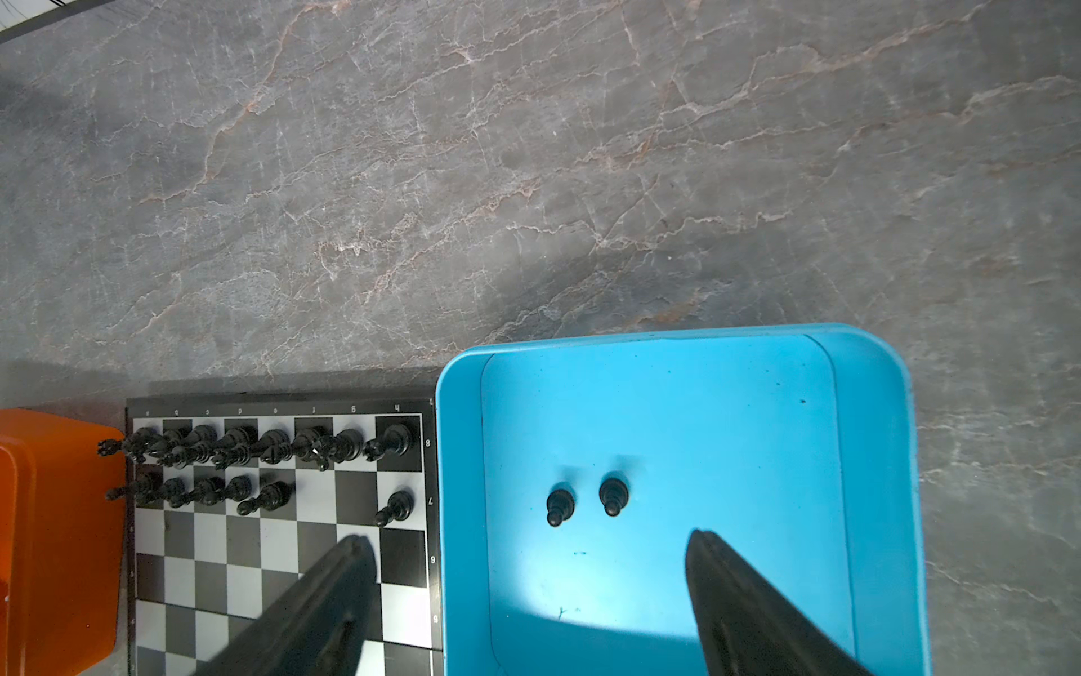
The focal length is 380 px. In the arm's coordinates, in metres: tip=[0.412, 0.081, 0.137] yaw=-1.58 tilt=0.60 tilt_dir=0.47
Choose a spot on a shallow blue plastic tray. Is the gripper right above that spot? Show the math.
Shallow blue plastic tray: pixel (462, 445)
Going straight down, the gripper lands at: (589, 444)
Gap right in the image ≈ -0.061 m
Gap up in the image ≈ 0.002 m
Image right, in the arm's axes = (cos(yaw), sin(yaw)) = (cos(-1.58), sin(-1.58)) = (-0.009, -1.000)
Image up, in the arm's axes = (-sin(yaw), cos(yaw)) = (1.000, -0.009)
Move = gap right × image right + gap up × image up = -0.061 × (-0.009, -1.000) + 0.002 × (1.000, -0.009) = (0.003, 0.061) m
New position = tip + move = (0.412, 0.081) + (0.003, 0.061) = (0.415, 0.142) m
Length of the move = √(0.003² + 0.061²) = 0.061 m
Lined up (within 0.02 m)? 0.061 ≥ 0.02, so no
